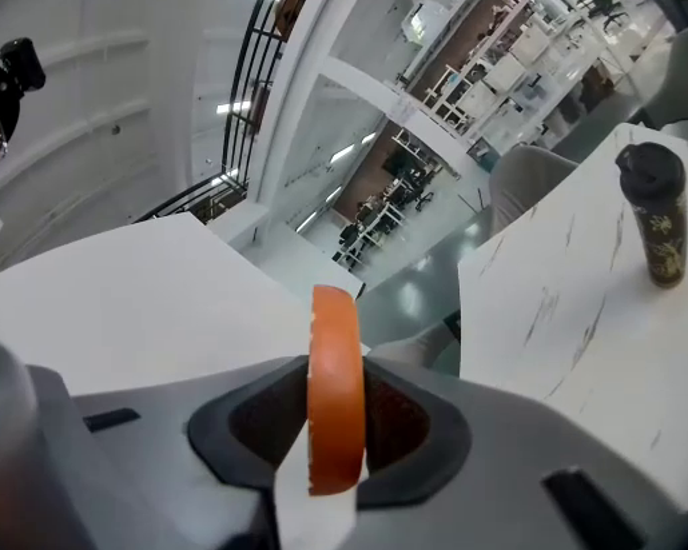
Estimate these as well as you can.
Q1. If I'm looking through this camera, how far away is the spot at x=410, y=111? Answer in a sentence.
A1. From the viewpoint of this photo, the spot at x=410, y=111 is 1.58 meters away.

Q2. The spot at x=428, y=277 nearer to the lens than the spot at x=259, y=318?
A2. no

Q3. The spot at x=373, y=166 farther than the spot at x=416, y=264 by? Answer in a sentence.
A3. The distance from the camera to the spot at x=373, y=166 exceeds that to the spot at x=416, y=264 by 2.57 meters.

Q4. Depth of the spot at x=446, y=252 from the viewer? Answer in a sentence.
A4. Along the camera's viewing axis, the spot at x=446, y=252 is 2.42 meters out.

